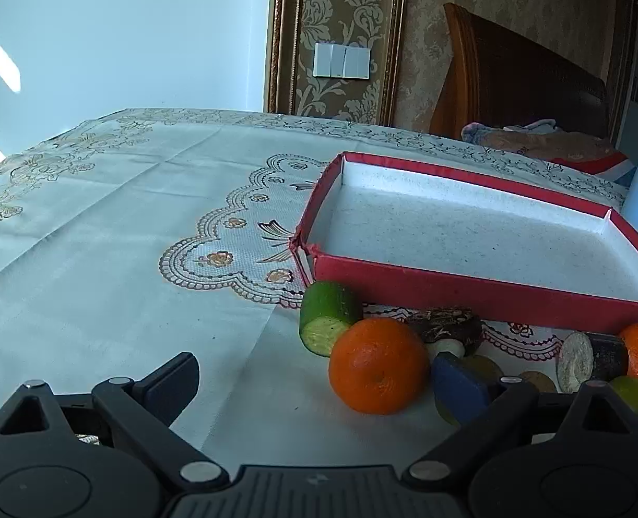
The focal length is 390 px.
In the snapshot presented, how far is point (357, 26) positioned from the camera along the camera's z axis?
90.4cm

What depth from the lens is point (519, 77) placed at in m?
1.288

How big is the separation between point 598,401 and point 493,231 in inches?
11.05

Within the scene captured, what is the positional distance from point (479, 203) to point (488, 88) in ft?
3.459

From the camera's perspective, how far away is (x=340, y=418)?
162mm

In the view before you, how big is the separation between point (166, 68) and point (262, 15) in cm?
25.2

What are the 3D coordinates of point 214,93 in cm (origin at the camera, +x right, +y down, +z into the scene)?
(-24.8, -39.6, 85.4)

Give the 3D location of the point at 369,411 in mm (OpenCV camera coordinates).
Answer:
(22, 65, 157)

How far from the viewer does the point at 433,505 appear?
51 millimetres

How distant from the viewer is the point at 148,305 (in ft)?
0.695

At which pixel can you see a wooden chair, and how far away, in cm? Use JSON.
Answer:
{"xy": [519, 83], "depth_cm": 129.4}

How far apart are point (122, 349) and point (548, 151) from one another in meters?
1.320

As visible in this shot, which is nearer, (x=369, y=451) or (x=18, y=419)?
(x=18, y=419)

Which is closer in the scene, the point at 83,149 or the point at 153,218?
the point at 153,218

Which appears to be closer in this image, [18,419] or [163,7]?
[18,419]

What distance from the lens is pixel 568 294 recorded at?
20.5 cm

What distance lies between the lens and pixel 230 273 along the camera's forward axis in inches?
9.76

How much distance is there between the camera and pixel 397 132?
633mm
